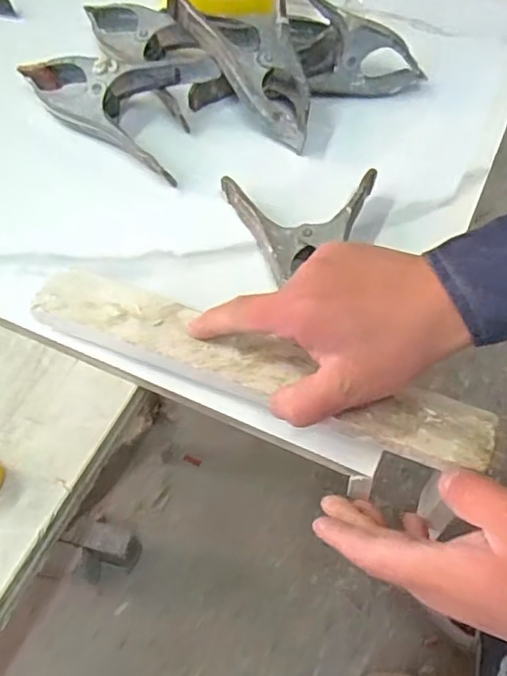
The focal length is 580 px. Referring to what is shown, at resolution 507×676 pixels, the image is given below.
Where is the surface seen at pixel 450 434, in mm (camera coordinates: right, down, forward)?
(117, 57, 338)

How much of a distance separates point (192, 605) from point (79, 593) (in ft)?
0.701

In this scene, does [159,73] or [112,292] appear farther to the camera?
[159,73]

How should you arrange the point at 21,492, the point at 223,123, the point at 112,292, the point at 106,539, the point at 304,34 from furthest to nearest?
1. the point at 106,539
2. the point at 304,34
3. the point at 223,123
4. the point at 112,292
5. the point at 21,492

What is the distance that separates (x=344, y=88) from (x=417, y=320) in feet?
1.041

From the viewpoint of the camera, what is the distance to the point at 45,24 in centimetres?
58.7

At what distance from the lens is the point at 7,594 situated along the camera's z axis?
1.092 ft

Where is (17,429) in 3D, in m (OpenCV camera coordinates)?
(-0.151, 0.059, 0.379)

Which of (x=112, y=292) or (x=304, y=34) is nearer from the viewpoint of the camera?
(x=112, y=292)

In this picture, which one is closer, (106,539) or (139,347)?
(139,347)

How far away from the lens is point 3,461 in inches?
14.39

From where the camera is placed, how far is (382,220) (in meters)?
0.471

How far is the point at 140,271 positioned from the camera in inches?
17.16

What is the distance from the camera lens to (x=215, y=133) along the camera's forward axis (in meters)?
0.516

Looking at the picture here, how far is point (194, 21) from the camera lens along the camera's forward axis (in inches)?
19.78

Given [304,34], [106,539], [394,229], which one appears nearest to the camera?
[394,229]

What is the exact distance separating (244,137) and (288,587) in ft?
2.876

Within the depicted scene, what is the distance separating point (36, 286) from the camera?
1.387ft

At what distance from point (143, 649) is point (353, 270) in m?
1.010

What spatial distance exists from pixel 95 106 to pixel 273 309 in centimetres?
26.8

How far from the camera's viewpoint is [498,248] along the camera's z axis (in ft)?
0.983

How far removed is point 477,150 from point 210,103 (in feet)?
0.783

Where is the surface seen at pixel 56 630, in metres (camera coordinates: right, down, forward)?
(-0.359, 0.534, 1.048)
